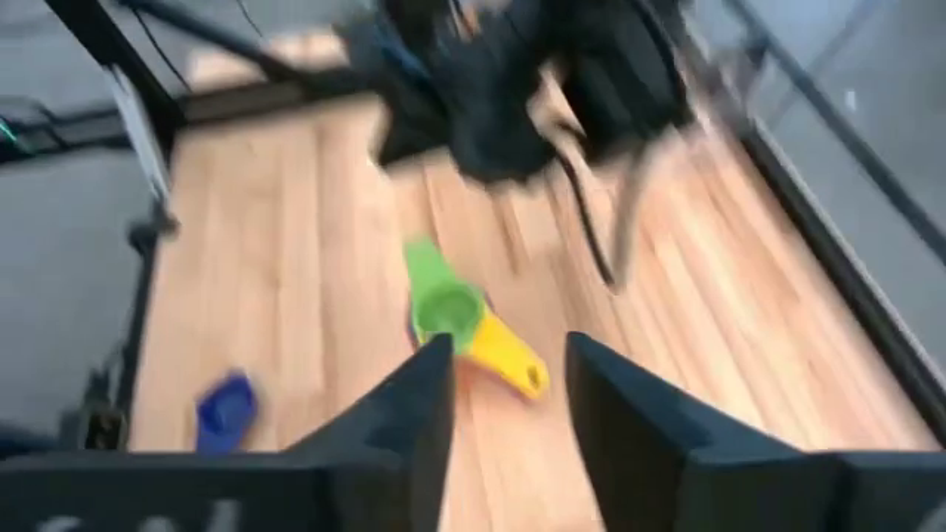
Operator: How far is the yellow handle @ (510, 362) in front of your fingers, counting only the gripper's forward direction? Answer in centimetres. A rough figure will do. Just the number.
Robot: 26
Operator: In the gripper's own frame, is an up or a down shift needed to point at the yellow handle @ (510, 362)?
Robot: down
